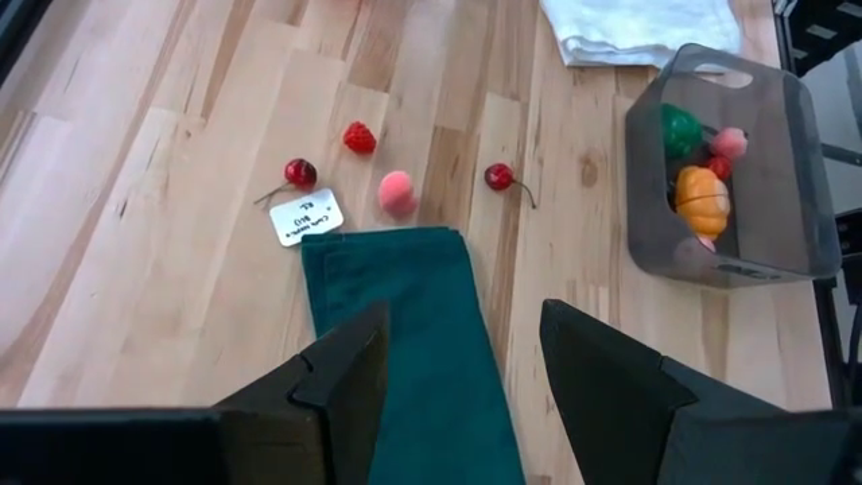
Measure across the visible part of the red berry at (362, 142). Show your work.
Real size ~ 2.8 cm
Edges: (348, 127), (372, 152)
Size in pixels = sqrt((372 - 348)**2 + (152 - 127)**2) = 35 px
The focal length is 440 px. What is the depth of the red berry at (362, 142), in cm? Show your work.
Distance from the camera = focal length * real size / size in pixels = 440 * 2.8 / 35 = 35.2 cm
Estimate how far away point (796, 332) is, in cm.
41.2
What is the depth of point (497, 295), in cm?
35.5
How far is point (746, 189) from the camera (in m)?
0.434
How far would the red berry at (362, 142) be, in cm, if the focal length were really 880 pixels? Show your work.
Distance from the camera = focal length * real size / size in pixels = 880 * 2.8 / 35 = 70.4 cm
